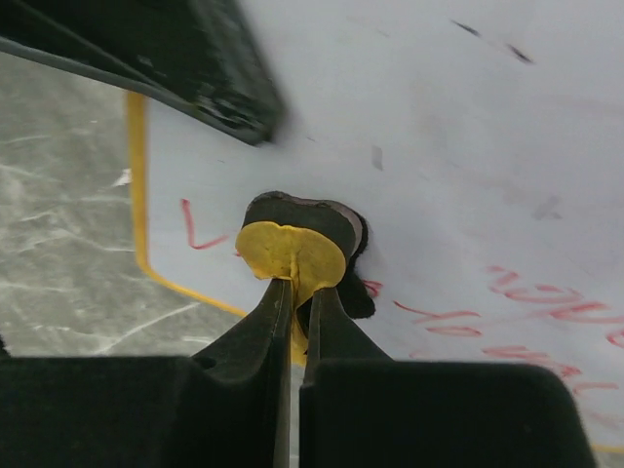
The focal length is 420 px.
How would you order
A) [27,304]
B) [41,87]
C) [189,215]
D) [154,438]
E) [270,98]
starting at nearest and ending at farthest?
[154,438] < [270,98] < [189,215] < [41,87] < [27,304]

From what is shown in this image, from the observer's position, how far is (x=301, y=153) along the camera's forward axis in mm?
119

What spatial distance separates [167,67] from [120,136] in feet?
0.50

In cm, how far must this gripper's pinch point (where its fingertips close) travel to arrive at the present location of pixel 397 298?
4.4

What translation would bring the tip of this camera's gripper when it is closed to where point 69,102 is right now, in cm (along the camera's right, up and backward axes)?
(-12.7, 8.8, -7.8)

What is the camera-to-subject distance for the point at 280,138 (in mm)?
116

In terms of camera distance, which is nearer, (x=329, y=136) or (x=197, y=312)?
(x=329, y=136)

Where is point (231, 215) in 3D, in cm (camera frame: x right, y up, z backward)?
(-2.6, 0.6, -13.9)

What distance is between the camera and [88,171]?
0.768 feet

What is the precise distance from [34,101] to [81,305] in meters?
0.12

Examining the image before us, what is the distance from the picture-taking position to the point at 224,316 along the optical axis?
9.83 inches

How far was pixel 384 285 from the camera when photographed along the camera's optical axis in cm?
16.4

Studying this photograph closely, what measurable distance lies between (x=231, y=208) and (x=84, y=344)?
0.18 meters

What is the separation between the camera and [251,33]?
0.10m

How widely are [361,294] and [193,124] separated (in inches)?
3.28

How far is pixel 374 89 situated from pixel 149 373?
3.47 inches

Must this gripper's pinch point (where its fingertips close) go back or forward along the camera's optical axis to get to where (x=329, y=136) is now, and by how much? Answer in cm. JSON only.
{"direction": "back", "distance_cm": 3.5}

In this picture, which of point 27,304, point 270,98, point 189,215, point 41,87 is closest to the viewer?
point 270,98

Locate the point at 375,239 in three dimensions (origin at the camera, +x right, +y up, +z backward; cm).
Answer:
(2.2, -0.2, -14.4)

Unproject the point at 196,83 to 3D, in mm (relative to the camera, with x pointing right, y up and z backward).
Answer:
(-26, 34, -96)

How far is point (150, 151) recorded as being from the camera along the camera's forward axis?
0.12 metres

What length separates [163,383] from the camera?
0.03 metres

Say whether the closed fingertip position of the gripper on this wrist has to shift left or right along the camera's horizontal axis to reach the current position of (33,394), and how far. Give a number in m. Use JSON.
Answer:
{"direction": "left", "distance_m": 0.019}

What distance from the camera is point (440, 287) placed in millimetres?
167

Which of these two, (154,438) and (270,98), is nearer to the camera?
(154,438)

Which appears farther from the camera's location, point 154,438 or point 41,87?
point 41,87
